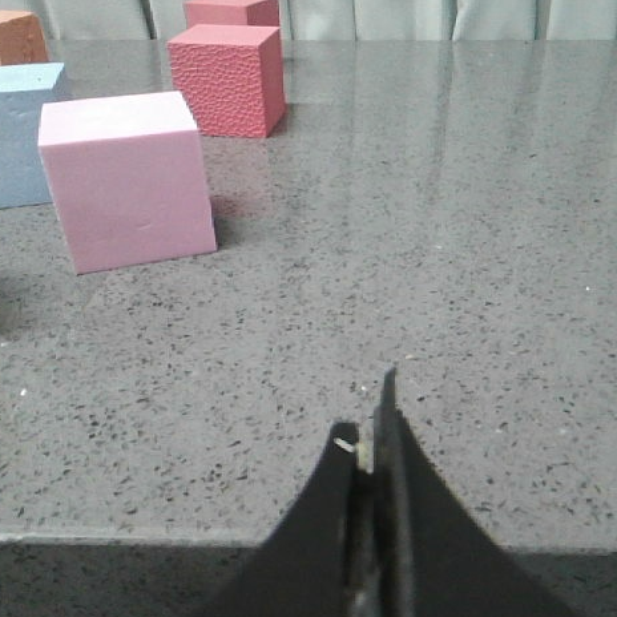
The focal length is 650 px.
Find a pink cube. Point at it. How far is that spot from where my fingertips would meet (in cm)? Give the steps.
Where the fingertips would meet: pixel (375, 470), depth ≈ 11.7 cm
Pink cube: pixel (121, 158), depth ≈ 27.1 cm
Ahead = object depth - fingertip depth = 27.1 - 11.7 = 15.4 cm
Right of the fingertips ≈ -10.1 cm
Down from the fingertips ≈ -8.6 cm
Distance = sqrt(ahead^2 + right^2 + down^2) = sqrt(15.4^2 + (-10.1)^2 + (-8.6)^2) = 20.3 cm
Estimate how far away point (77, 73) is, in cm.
59.5
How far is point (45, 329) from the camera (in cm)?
25.6
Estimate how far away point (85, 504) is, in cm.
18.5
